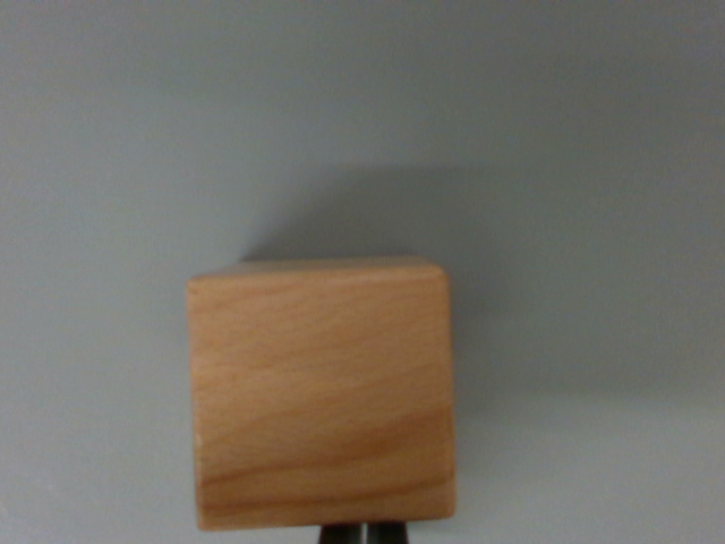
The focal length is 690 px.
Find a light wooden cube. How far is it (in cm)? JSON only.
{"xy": [323, 388], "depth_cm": 11.2}
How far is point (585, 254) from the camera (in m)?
0.155
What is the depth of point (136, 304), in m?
0.154
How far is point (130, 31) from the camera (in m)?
0.148
